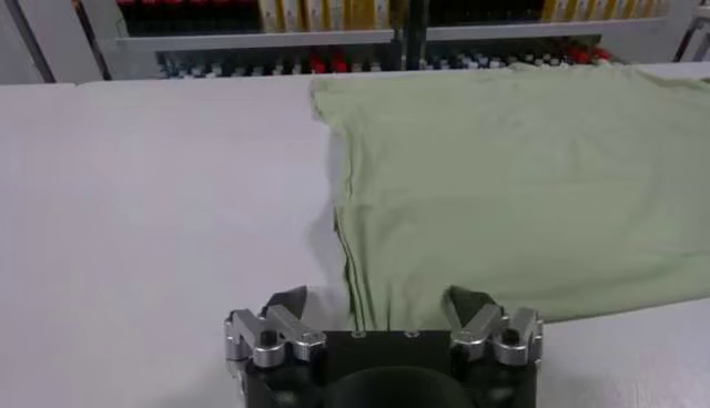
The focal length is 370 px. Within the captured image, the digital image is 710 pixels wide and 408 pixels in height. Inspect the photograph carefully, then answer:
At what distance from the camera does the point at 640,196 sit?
32.7 centimetres

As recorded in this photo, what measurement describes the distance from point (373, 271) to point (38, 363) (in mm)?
206

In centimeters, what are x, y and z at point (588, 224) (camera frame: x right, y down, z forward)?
(19.2, 1.2, 29.8)

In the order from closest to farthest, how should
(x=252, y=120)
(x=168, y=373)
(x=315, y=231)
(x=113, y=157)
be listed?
1. (x=168, y=373)
2. (x=315, y=231)
3. (x=113, y=157)
4. (x=252, y=120)

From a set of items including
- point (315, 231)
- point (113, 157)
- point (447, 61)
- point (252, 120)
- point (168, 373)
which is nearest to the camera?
point (168, 373)

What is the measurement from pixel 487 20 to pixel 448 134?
105.1cm

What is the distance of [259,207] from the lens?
320 millimetres

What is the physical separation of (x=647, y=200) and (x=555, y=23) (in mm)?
1194

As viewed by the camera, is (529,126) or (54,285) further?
(529,126)

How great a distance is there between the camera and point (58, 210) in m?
0.321

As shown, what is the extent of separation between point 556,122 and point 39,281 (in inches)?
21.05

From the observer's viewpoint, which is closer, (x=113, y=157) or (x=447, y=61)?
(x=113, y=157)

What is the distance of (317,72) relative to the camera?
4.177ft

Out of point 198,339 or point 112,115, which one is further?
point 112,115

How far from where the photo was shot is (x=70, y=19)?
1.610m

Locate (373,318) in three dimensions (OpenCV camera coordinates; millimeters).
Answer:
(12, 69, 233)

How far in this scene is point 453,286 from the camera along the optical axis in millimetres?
248

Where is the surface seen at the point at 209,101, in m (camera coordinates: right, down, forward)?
(-0.207, -0.154, 0.516)

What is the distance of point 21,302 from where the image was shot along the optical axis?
0.242m

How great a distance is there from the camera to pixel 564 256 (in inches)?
10.66

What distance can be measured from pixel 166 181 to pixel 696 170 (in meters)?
0.525

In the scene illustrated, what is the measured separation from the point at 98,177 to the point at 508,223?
39.1 cm

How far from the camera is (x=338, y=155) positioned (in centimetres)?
39.2
